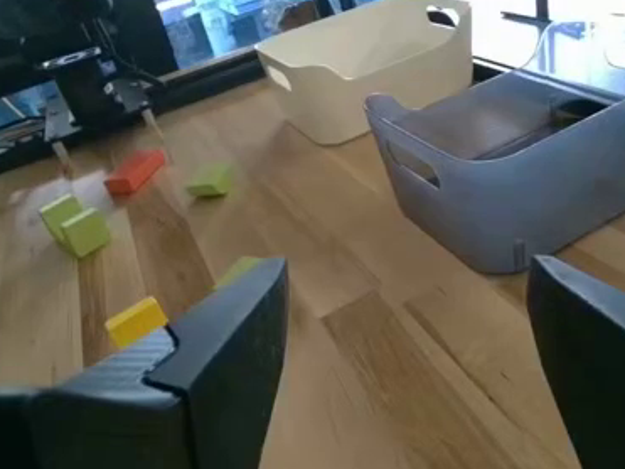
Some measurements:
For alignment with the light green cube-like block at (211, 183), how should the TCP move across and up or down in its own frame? Move 14.0 centimetres to the left and 10.5 centimetres down.
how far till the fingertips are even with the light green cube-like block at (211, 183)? Estimated 33.9 centimetres.
